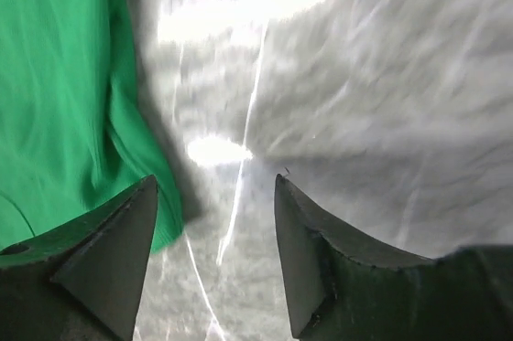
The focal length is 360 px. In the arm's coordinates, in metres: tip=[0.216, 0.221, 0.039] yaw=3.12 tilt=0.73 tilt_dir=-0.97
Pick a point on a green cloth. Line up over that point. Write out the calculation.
Green cloth: pixel (39, 134)
Spot straight below the gripper: (246, 163)
Gap right in the image: about -0.136 m
Gap up in the image: about 0.000 m
Image right, in the arm's axes = (cos(yaw), sin(yaw)) = (cos(3.12), sin(3.12)) = (-1.000, 0.022)
Image up, in the arm's axes = (-sin(yaw), cos(yaw)) = (-0.022, -1.000)
Move = gap right * image right + gap up * image up = -0.136 * (-1.000, 0.022) + 0.000 * (-0.022, -1.000) = (0.136, -0.003) m
Target = tip + move = (0.216, 0.221) + (0.136, -0.003) = (0.352, 0.218) m
Distance to move = sqrt(0.136^2 + (-0.003)^2) = 0.136 m
Lined up to begin with (within 0.02 m)? 0.136 >= 0.02, so no
